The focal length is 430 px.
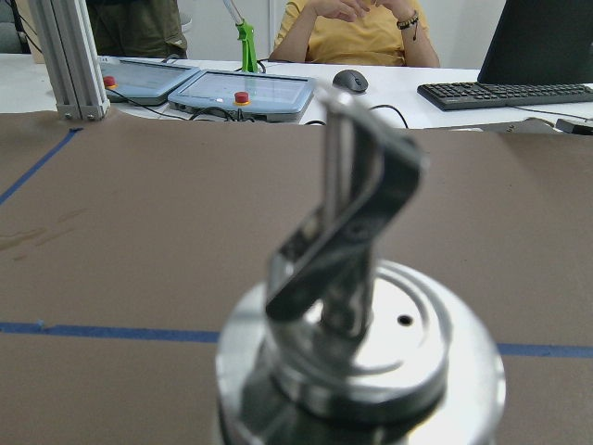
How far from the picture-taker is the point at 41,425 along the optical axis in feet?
0.853

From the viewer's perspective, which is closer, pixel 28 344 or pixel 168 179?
pixel 28 344

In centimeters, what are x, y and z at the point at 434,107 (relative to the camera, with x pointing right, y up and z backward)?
(31.8, 26.6, -100.0)

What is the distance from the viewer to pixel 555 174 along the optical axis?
54.0cm

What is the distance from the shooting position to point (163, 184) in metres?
0.495

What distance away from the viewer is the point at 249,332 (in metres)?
0.199

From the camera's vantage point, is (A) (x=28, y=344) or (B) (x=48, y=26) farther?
(B) (x=48, y=26)

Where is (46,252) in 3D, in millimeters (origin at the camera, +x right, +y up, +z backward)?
(-230, -29, -392)

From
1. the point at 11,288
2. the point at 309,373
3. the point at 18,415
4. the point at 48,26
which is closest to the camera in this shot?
the point at 309,373

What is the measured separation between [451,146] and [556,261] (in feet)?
0.808

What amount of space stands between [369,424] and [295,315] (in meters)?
0.046

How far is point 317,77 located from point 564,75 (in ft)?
1.938

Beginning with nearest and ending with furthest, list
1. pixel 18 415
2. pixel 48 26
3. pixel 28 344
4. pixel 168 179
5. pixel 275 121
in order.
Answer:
1. pixel 18 415
2. pixel 28 344
3. pixel 168 179
4. pixel 48 26
5. pixel 275 121

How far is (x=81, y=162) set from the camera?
529 mm

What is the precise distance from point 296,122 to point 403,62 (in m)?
0.720

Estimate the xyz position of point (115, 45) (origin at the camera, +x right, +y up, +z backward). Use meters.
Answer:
(-0.661, 0.636, -1.552)

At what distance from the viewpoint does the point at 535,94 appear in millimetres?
1036

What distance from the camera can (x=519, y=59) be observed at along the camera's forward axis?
0.695 meters

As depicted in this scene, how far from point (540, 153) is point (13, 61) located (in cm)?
134.9

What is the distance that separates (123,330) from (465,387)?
250 mm

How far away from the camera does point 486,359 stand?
0.183 metres

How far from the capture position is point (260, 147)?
57.8 cm

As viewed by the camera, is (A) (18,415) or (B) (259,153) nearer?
(A) (18,415)
